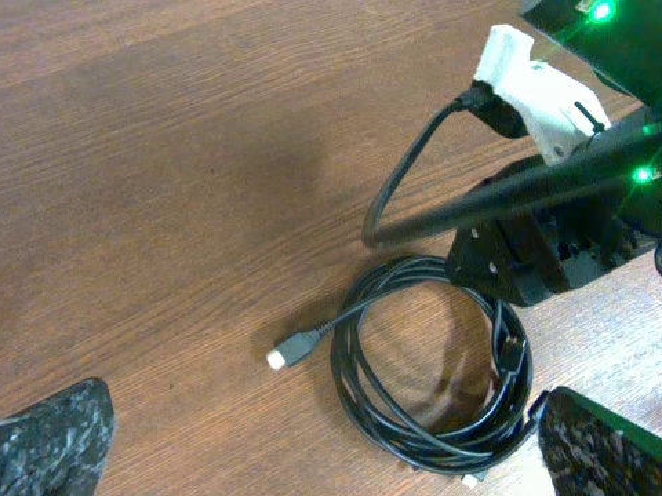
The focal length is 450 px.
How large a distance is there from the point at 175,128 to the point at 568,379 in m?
0.387

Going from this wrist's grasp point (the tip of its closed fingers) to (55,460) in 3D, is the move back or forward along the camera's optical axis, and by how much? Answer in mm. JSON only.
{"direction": "back", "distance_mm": 20}

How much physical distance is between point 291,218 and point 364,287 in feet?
0.277

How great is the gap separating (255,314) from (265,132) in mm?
164

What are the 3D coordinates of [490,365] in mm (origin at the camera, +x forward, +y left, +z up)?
(344, -123, -91)

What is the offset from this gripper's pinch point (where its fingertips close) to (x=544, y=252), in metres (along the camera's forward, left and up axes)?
(0.107, -0.097, 0.032)

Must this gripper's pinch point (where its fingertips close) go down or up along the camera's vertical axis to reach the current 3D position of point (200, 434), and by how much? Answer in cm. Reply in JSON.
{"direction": "down", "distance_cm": 9.6}

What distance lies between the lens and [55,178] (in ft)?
1.212

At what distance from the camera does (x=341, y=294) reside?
354 millimetres

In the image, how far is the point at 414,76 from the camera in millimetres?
436

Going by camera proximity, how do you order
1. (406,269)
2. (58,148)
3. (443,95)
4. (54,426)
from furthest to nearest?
(443,95)
(58,148)
(406,269)
(54,426)

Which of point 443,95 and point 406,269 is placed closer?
point 406,269

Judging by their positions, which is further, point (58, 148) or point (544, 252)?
point (58, 148)

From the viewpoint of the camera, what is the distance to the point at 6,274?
0.339m

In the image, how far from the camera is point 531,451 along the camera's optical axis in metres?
0.325

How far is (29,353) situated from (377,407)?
0.831 feet

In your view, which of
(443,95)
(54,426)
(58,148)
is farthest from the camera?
(443,95)

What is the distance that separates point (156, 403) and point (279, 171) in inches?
8.09

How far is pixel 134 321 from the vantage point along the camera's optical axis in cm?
33.5

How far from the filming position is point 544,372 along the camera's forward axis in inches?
13.62

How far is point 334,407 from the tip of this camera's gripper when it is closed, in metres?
0.243

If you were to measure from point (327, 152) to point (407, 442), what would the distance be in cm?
24.4

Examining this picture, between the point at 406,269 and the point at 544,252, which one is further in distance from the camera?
the point at 406,269

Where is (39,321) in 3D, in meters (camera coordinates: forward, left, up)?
(0.329, 0.215, -0.054)

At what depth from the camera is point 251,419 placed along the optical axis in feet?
1.042

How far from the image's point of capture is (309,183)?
0.386 m

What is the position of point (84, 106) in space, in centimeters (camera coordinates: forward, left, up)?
(39.5, 21.7, 12.5)
